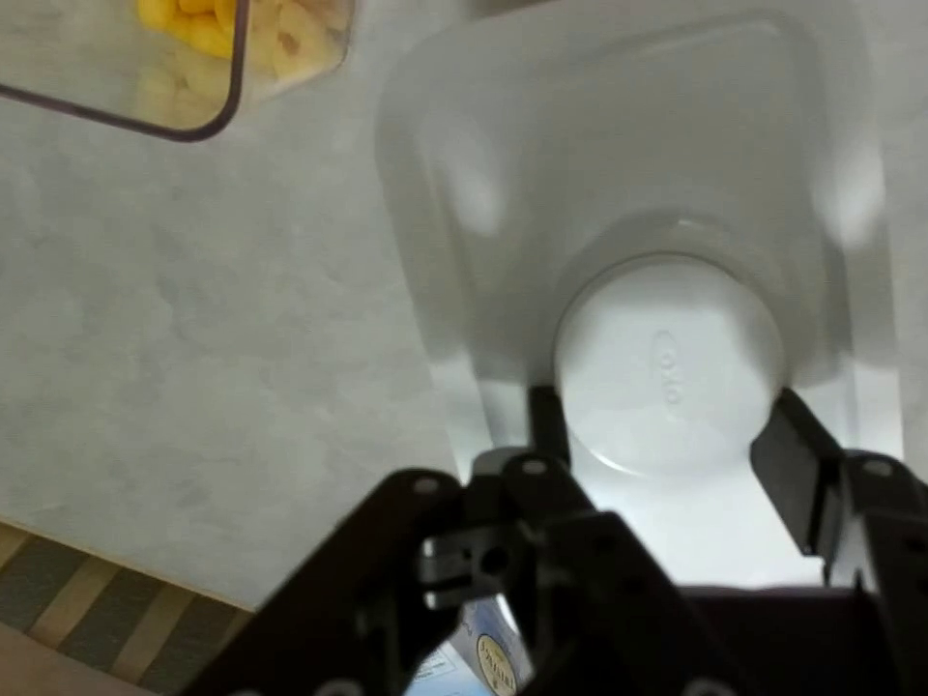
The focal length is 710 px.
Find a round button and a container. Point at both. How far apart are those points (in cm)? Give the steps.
Round button: pixel (668, 344), depth ≈ 15.7 cm
Container: pixel (153, 66), depth ≈ 30.4 cm
Difference across the image ≈ 22.9 cm
Depth difference = 30.4 − 15.7 = 14.7 cm
Straight-line distance = √(difference across the image² + depth difference²) = √(22.9² + 14.7²) = 27.2 cm
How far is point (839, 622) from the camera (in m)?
0.091
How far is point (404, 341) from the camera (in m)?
0.438
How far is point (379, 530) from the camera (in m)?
0.105
